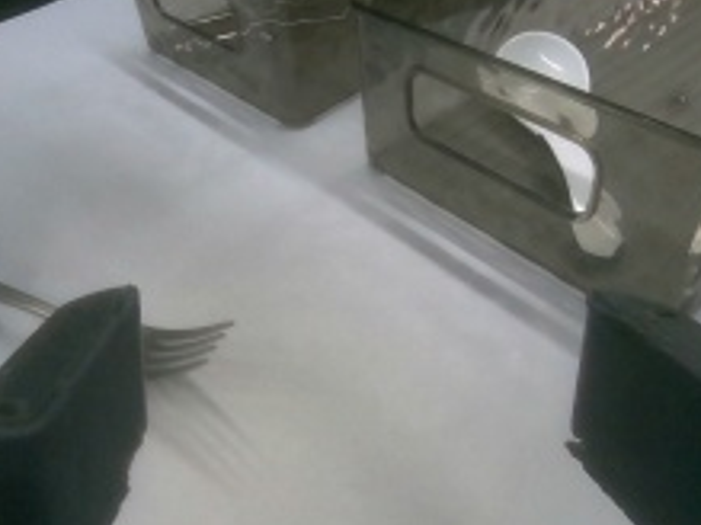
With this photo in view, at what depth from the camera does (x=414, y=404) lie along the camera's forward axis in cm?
22.7

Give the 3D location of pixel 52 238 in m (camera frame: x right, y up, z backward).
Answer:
(-0.134, 0.011, -0.304)

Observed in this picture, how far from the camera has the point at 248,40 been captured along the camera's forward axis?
1.096 ft

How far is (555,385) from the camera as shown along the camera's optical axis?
0.229 m

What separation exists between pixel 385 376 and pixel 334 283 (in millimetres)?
49

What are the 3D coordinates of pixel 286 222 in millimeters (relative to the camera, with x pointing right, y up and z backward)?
(-28, 17, -298)

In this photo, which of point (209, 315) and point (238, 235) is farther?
point (238, 235)

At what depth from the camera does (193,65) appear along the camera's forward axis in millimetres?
393

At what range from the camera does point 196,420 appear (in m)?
0.228

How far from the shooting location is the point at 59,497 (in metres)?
0.066

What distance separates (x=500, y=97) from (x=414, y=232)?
71mm

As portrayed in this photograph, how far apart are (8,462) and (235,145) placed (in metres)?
0.293

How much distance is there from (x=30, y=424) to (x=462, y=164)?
223 millimetres

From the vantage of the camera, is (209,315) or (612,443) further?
(209,315)

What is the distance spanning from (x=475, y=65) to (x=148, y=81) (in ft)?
0.753

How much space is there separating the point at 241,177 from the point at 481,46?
0.129 metres

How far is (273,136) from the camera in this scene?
345mm

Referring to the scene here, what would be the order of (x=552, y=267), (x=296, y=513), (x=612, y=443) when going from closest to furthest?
1. (x=612, y=443)
2. (x=296, y=513)
3. (x=552, y=267)

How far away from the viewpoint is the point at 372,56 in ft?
0.911

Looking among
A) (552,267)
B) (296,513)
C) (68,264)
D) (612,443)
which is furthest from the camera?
(68,264)

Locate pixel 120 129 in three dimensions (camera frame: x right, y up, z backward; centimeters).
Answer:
(-12.2, 7.1, -36.2)

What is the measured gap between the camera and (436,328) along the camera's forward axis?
25.0cm

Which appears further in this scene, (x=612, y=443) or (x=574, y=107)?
(x=574, y=107)
